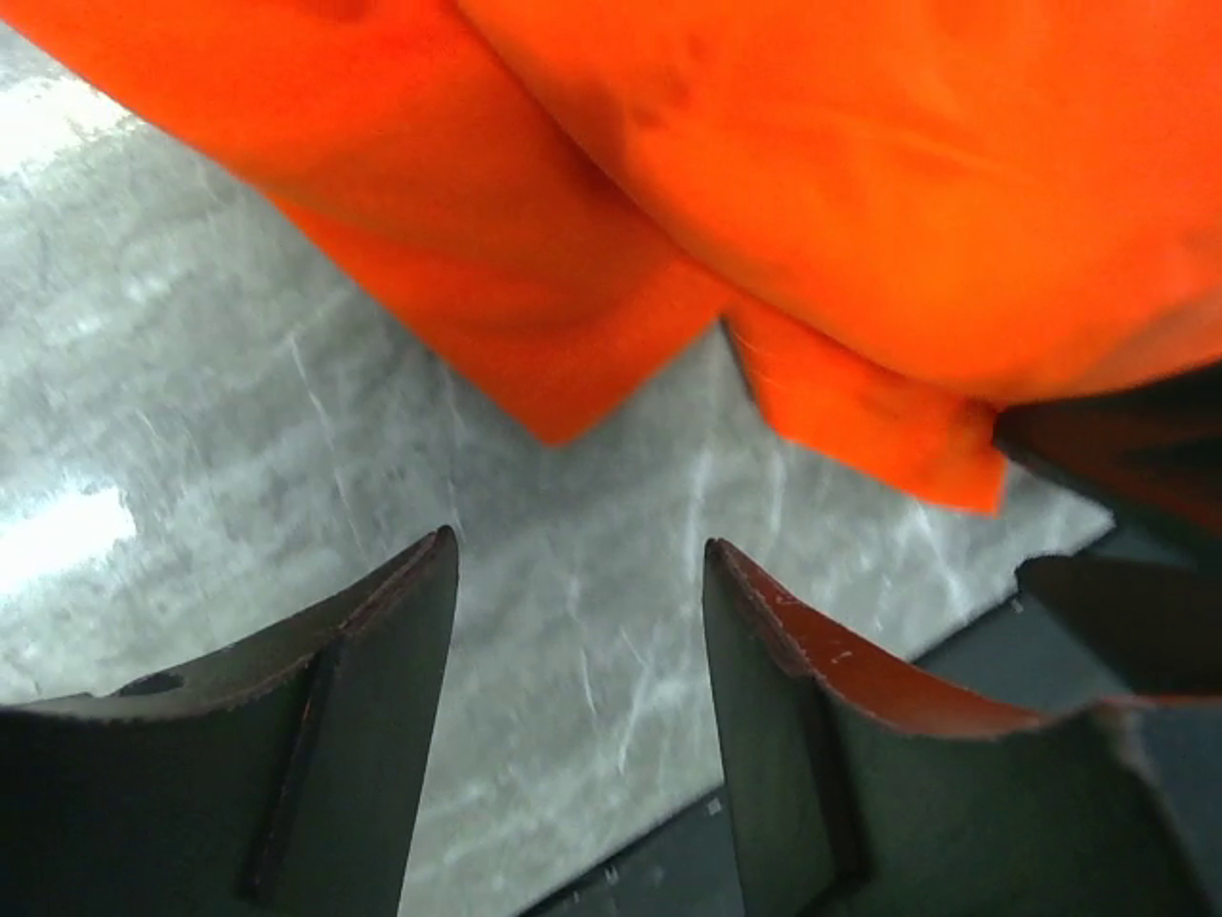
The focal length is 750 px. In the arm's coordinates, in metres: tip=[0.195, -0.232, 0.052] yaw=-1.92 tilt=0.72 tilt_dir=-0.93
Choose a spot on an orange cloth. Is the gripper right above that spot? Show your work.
Orange cloth: at (944, 209)
Going straight down, the gripper lands at: (512, 489)
Offset right in the image ≈ 0.091 m
Offset up in the image ≈ 0.067 m
Image right, in the arm's axes = (cos(yaw), sin(yaw)) = (cos(-1.92), sin(-1.92)) = (-0.342, -0.940)
Image up, in the arm's axes = (-sin(yaw), cos(yaw)) = (0.940, -0.342)
Move = offset right * image right + offset up * image up = 0.091 * (-0.342, -0.940) + 0.067 * (0.940, -0.342) = (0.032, -0.108) m
Goal = tip + move = (0.195, -0.232) + (0.032, -0.108) = (0.227, -0.340) m
Length of the move = sqrt(0.032^2 + (-0.108)^2) = 0.113 m
Lined up (within 0.02 m)? 0.113 >= 0.02, so no
